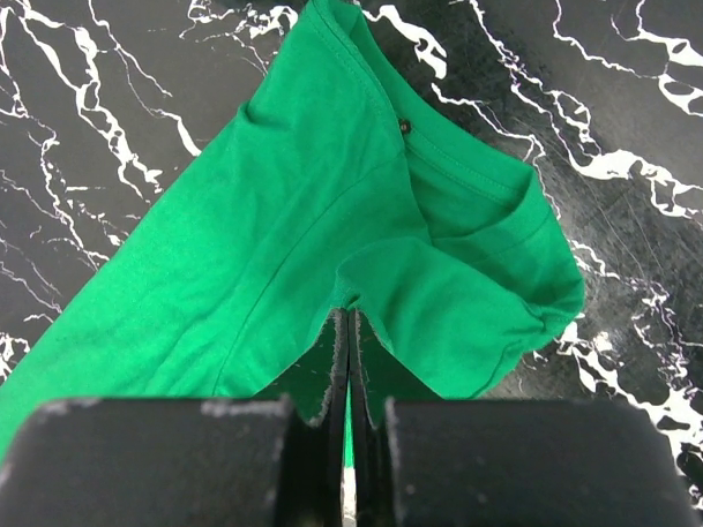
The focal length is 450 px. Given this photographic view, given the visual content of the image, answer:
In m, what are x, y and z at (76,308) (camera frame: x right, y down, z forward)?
(-0.204, 0.033, 0.333)

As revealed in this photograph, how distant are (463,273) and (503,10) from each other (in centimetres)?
14.4

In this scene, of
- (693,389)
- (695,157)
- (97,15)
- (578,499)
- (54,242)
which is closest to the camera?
(578,499)

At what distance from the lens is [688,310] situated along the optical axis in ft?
0.828

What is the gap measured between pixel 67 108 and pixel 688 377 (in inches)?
16.97

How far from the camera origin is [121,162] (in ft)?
1.009

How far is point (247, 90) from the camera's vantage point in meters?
0.279

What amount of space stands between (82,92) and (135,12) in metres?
0.066

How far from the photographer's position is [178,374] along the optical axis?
12.64 inches

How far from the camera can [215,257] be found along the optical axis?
0.299 meters

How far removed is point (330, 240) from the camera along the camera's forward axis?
277 millimetres

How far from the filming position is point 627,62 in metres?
0.234

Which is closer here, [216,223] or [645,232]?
[645,232]

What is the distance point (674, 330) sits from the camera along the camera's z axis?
256mm

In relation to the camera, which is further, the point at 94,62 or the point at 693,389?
the point at 94,62

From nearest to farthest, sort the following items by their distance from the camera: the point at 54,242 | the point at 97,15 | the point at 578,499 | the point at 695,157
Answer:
the point at 578,499, the point at 695,157, the point at 97,15, the point at 54,242

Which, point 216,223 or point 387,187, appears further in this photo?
point 216,223

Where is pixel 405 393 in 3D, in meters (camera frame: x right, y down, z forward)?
(0.010, 0.024, 0.083)

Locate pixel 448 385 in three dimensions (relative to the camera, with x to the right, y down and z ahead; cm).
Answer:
(5.7, 7.1, 26.3)

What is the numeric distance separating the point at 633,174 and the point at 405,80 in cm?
13.6

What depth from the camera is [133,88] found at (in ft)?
0.968

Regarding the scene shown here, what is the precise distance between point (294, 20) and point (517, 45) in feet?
0.420

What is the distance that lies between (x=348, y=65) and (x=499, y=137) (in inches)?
3.68
